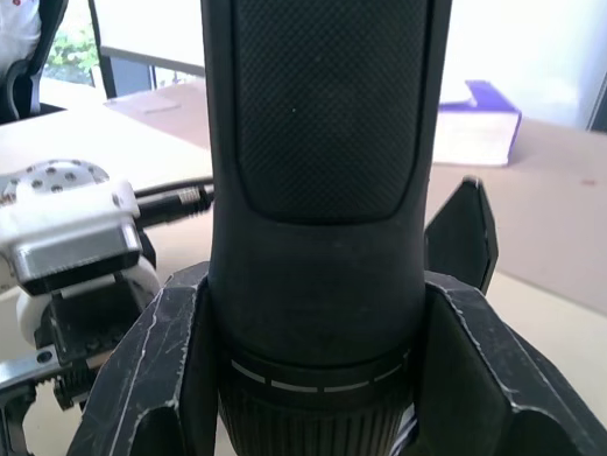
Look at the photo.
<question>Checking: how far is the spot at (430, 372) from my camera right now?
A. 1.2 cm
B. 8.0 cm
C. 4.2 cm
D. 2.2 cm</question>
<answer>B. 8.0 cm</answer>
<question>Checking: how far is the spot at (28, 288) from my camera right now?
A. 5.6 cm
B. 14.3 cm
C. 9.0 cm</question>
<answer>B. 14.3 cm</answer>
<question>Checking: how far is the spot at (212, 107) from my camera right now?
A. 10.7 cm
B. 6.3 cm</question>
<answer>B. 6.3 cm</answer>
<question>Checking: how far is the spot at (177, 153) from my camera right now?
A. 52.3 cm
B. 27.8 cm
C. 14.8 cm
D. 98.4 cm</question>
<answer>A. 52.3 cm</answer>
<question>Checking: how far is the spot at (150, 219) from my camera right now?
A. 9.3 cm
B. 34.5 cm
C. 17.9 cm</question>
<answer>C. 17.9 cm</answer>
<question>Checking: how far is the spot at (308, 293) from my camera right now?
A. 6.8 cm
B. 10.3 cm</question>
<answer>A. 6.8 cm</answer>
